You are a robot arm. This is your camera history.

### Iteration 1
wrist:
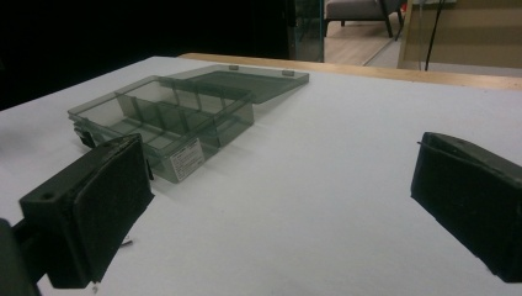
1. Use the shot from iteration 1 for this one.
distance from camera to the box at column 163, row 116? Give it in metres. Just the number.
0.324

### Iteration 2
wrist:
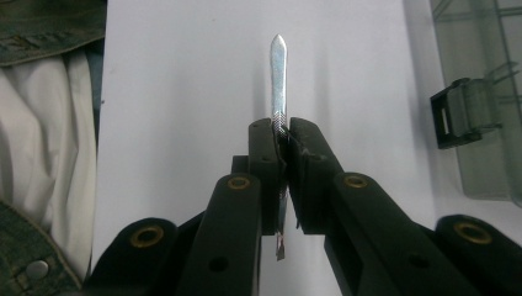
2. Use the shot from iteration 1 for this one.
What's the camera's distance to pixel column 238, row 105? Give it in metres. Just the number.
0.288
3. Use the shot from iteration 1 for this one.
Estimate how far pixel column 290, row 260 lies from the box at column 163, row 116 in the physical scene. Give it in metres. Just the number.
0.233
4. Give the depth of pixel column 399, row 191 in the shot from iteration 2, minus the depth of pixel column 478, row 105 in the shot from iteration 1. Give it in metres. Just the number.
-0.161
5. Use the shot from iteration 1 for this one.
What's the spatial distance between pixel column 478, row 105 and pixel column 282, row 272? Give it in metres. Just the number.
0.288
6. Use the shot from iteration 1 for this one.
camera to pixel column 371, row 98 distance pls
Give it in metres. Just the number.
0.346
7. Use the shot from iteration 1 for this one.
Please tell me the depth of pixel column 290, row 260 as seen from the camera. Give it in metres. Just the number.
0.171
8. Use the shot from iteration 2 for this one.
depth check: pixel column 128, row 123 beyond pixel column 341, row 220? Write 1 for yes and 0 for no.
1
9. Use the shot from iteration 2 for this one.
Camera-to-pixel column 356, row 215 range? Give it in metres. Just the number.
0.060
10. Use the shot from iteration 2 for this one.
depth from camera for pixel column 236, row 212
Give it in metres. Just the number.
0.061
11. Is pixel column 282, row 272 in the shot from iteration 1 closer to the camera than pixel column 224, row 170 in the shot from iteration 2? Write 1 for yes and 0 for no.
0
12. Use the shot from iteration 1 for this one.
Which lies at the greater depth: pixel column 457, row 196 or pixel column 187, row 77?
pixel column 187, row 77
